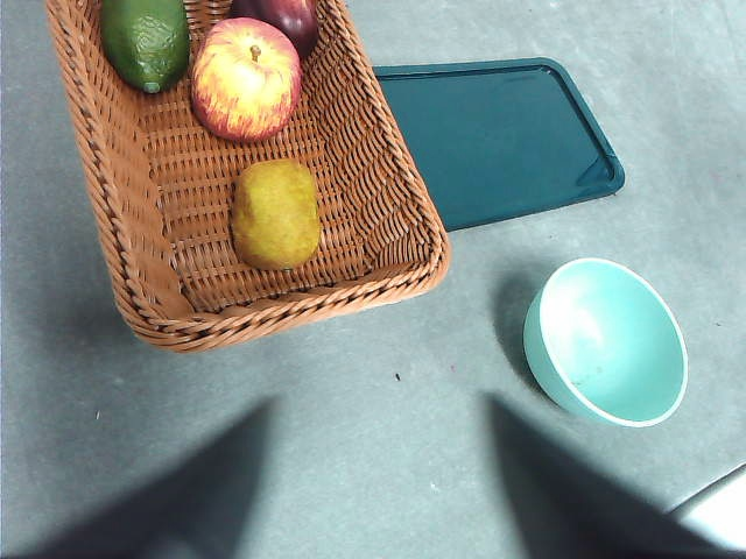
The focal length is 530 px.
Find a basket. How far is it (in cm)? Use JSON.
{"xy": [118, 233], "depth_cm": 27.4}
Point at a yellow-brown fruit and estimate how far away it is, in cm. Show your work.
Location: (276, 214)
Edges: (276, 160), (276, 269)
Size in pixels = 269 − 160 = 109 px
True size ≈ 6.9 cm
Depth = focal length × true size / size in pixels = 530 × 6.9 / 109 = 33.6 cm
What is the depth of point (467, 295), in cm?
40.8
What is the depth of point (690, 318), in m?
0.479
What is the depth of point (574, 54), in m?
0.585
